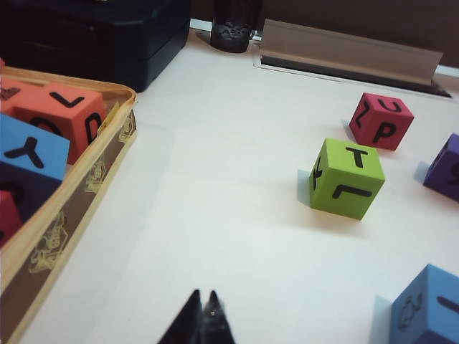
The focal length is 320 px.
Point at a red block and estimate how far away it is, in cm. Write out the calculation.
Location: (381, 120)
Edge pixels: (353, 115), (408, 127)
Size in pixels = sqrt((408 - 353)^2 + (127 - 115)^2) = 56 px
Actual size: about 6.9 cm
Distance = focal length * actual size / size in pixels = 320 * 6.9 / 56 = 39.4 cm
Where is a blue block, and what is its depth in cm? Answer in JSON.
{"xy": [427, 308], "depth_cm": 18.7}
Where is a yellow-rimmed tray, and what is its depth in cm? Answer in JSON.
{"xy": [86, 180], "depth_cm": 24.5}
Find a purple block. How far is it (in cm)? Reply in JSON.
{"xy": [445, 166], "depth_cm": 35.3}
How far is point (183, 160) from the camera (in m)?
0.336
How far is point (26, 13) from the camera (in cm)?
36.2
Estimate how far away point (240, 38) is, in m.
0.610
